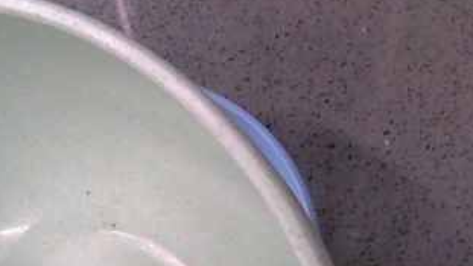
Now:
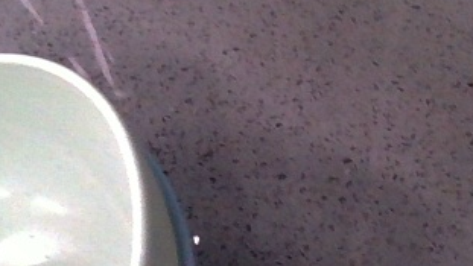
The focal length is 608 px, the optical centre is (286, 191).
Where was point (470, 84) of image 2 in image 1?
out of view
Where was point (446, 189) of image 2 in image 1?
[471, 157]
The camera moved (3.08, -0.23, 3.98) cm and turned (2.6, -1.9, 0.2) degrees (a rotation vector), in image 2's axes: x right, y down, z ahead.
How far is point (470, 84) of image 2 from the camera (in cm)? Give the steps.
In image 1: out of view, so can't triangulate
Depth ≈ 24.5 cm
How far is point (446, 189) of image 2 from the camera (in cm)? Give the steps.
In image 1: (471, 157)
Lens distortion: small
With the camera's turn undone = (471, 157) rotated by (-2.6, 1.9, -0.2) degrees = (493, 184)
Shift in x = 493 − 446 = 47 px
Pixels from centre = 493 − 286 = 207 px
Depth = (focal length × move right − pixels from centre × move ahead) ÷ shift = (608 × 3.08 − 207 × 3.98) ÷ 47 = (1872.64 − 823.86) ÷ 47 = 1048.78 ÷ 47 = 22.3 cm
